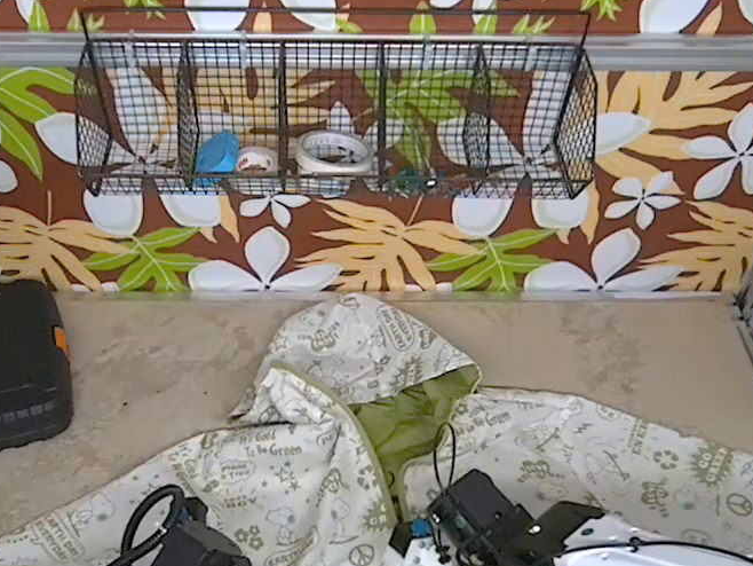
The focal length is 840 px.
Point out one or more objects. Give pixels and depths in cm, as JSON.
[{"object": "black plastic case", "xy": [7, 342], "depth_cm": 110.6}, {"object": "white tape roll", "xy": [319, 151], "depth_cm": 100.7}, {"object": "blue object in basket", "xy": [218, 154], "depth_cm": 95.2}, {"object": "black wire basket", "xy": [350, 103], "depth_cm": 101.2}]
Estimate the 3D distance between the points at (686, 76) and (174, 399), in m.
0.75
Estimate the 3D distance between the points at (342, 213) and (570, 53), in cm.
36.0
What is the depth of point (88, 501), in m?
0.99
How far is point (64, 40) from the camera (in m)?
0.95
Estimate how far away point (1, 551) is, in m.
0.95
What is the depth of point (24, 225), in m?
1.17
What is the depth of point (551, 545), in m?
0.65
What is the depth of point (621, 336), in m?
1.19
